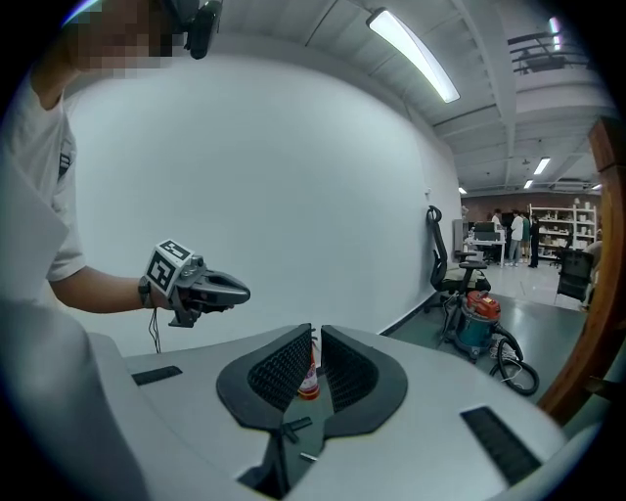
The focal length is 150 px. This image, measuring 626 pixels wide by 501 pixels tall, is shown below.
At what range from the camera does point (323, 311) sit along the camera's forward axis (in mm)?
828

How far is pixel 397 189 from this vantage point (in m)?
1.072

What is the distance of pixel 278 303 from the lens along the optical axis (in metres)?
0.704

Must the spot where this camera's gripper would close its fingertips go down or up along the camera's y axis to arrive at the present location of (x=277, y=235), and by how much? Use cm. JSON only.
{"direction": "up", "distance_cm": 13.2}

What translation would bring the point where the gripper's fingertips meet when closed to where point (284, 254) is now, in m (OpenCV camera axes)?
(-0.138, -0.040, 0.594)

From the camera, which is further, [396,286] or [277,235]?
[396,286]

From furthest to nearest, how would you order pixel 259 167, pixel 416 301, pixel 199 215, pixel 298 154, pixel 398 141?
pixel 416 301 > pixel 398 141 > pixel 298 154 > pixel 259 167 > pixel 199 215

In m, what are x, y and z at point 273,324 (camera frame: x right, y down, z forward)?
(-0.210, 0.372, 0.699)

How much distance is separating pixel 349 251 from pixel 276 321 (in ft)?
1.873

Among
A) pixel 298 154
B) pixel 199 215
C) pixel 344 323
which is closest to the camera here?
pixel 199 215

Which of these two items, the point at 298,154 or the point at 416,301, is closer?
the point at 298,154

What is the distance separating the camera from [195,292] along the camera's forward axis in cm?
20.1

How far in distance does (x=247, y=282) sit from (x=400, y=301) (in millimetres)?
1280

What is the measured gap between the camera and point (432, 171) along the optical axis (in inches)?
56.61

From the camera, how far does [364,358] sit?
0.223ft

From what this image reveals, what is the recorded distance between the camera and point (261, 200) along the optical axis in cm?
63.3

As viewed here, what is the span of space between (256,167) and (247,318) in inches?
28.18

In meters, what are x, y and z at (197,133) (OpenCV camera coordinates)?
(-0.541, -0.549, 0.461)

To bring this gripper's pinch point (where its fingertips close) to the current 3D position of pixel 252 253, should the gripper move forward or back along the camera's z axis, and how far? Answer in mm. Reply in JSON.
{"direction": "forward", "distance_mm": 529}

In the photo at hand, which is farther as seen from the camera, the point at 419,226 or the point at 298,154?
the point at 419,226

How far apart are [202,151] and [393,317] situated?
1755 mm

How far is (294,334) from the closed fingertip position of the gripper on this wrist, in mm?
14

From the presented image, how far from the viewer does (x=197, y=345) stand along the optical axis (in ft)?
1.745

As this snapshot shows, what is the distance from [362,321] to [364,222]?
703 mm

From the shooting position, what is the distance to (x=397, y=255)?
111.3 centimetres

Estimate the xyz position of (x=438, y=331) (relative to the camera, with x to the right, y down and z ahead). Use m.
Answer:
(1.183, 0.753, 1.053)

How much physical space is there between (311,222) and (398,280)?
36.54 inches
